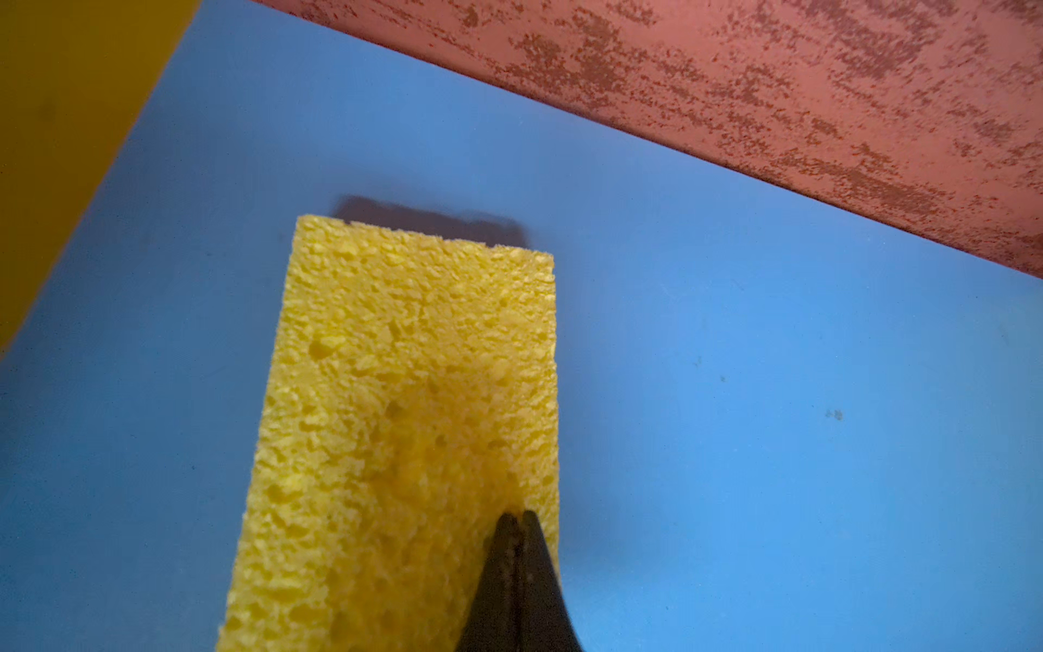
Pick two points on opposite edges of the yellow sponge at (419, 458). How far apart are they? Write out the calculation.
Actual size ≈ 7.3 cm
Edges: (259, 432), (558, 481)
Apparent size = √((558 − 259)² + (481 − 432)²) = 303 px
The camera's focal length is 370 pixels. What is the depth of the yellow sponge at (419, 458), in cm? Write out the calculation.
Distance = focal length × actual size ÷ apparent size = 370 × 7.3 ÷ 303 = 8.9 cm
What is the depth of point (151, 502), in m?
0.089
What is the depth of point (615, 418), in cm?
12.7
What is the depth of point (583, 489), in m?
0.117
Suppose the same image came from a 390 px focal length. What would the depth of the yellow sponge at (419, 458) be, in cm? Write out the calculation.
Distance = focal length × actual size ÷ apparent size = 390 × 7.3 ÷ 303 = 9.4 cm
